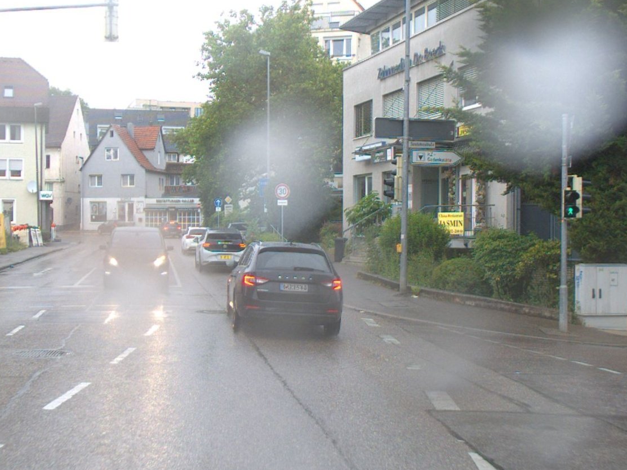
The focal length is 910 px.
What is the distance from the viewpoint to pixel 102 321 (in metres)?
15.6

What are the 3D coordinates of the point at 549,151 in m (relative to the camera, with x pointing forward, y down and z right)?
(20.81, -1.79, 5.32)

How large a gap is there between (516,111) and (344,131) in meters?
22.6

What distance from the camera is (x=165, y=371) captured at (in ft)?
34.0

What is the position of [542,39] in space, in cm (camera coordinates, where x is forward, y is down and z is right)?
(2120, -428, 527)

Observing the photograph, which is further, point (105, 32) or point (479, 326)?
point (105, 32)

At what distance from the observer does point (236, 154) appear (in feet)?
166

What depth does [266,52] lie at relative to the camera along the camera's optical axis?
1888 inches

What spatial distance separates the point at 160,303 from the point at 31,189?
5478cm

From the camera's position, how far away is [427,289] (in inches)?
894

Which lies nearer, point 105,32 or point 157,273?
point 105,32

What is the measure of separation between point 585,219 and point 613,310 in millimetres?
2045

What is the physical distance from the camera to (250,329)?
14.1 m

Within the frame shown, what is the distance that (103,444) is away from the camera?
6705 mm

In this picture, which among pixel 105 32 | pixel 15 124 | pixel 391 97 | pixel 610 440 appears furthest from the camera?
pixel 15 124

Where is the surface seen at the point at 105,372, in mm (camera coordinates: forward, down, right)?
(10248, 1499, -2368)

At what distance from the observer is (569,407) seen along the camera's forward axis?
368 inches

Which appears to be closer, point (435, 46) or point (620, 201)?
point (620, 201)

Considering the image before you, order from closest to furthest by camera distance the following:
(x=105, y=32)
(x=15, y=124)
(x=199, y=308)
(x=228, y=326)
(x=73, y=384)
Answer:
(x=73, y=384) → (x=228, y=326) → (x=199, y=308) → (x=105, y=32) → (x=15, y=124)

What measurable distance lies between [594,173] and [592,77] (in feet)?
7.38

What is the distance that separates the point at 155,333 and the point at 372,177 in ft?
88.2

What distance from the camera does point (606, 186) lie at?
21.2 m

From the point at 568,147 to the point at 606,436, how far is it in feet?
44.7
